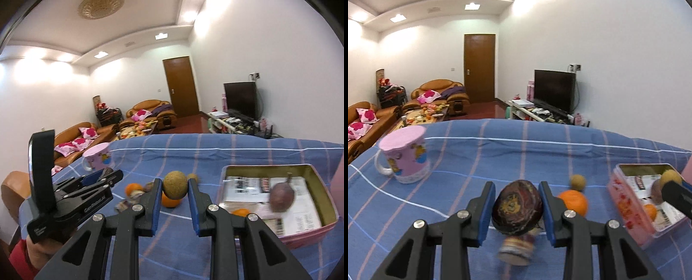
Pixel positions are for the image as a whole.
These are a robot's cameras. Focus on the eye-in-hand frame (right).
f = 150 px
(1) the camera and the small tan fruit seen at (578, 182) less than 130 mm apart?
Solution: No.
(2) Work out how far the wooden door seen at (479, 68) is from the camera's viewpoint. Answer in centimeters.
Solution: Approx. 380 cm.
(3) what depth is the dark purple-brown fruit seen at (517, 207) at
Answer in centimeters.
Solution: Approx. 9 cm.
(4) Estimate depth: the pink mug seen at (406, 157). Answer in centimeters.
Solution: Approx. 20 cm.
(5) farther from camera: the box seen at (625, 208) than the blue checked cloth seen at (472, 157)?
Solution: No.
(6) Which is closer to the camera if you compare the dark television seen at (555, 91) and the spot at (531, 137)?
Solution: The spot at (531, 137).
